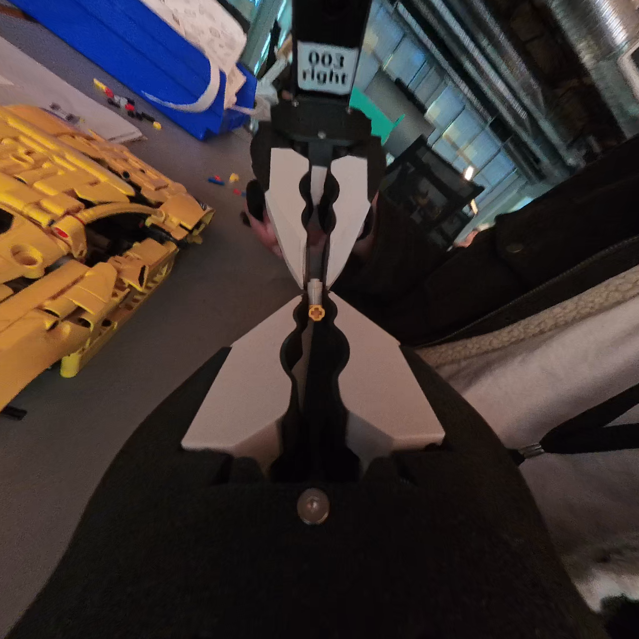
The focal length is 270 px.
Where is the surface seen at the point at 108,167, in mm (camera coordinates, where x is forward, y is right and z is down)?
(200, -157, -113)

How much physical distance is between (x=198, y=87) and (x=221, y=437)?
49.6 cm

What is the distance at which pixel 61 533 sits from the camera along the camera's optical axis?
105 mm

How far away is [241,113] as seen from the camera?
49.8 cm

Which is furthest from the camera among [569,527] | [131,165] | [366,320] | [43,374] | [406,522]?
[131,165]

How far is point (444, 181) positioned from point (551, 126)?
5057 mm

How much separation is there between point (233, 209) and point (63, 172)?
0.780 ft

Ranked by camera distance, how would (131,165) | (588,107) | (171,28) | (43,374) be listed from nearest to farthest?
(43,374), (131,165), (171,28), (588,107)

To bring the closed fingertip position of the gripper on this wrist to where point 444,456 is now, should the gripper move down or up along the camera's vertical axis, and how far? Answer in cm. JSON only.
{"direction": "down", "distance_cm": 4.6}

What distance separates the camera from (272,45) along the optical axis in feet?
8.17

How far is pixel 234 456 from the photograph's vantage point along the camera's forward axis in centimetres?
6.3

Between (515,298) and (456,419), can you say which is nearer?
(456,419)

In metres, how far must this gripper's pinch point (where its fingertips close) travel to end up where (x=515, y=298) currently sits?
0.24

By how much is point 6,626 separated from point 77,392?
0.269 feet

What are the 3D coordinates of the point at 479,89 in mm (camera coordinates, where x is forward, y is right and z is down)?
(4956, 2963, -4261)

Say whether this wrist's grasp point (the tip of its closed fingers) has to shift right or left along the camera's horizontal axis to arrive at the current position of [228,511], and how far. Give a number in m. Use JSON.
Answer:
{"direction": "left", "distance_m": 0.017}

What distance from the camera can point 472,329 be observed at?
28.9cm

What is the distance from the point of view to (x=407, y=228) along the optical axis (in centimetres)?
35.3

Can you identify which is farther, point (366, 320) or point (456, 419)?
point (366, 320)

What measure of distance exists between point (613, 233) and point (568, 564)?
255 millimetres

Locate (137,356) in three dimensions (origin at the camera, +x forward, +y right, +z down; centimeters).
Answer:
(16.4, -11.2, 2.3)

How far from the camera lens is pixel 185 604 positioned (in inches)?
1.54

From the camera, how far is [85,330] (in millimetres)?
121

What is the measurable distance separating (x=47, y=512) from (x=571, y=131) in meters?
6.59

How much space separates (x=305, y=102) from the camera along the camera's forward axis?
0.20 m

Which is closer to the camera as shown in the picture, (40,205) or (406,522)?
(406,522)

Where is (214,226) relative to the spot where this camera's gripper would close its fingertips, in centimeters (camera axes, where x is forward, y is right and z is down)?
(15.0, -11.9, -9.0)
